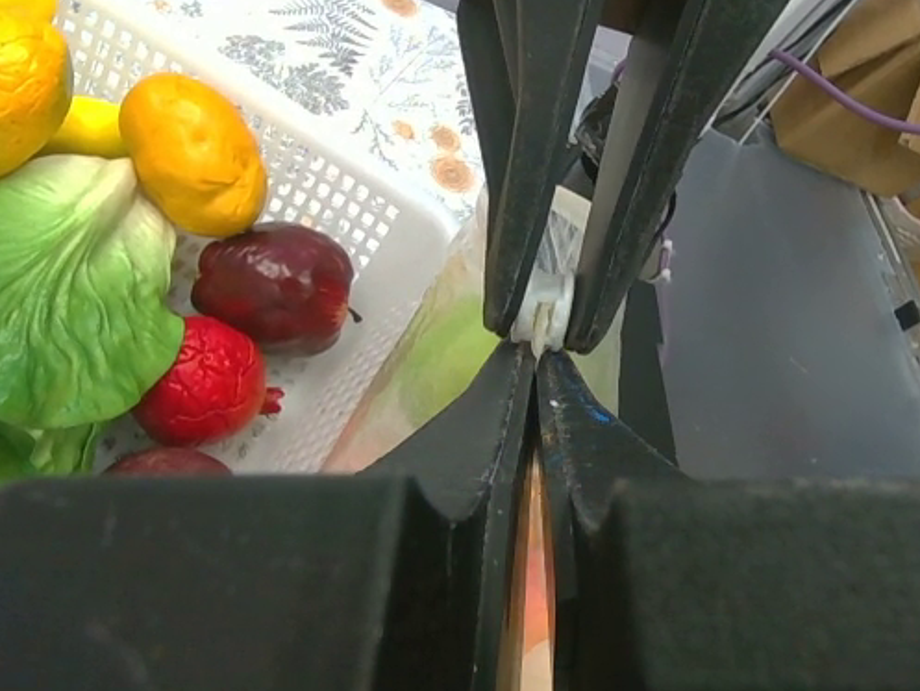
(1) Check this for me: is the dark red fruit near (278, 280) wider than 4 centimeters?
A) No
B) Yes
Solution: B
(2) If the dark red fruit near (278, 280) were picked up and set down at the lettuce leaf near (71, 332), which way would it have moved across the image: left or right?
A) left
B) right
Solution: A
